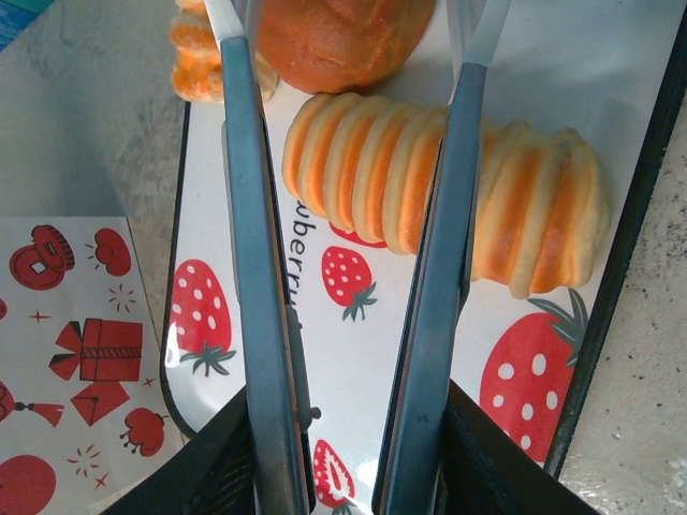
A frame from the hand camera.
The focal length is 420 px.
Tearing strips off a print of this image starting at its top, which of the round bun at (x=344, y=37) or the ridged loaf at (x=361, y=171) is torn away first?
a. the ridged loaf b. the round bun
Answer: b
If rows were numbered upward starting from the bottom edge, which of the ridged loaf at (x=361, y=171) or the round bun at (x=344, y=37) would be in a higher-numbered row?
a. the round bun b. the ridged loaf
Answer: a
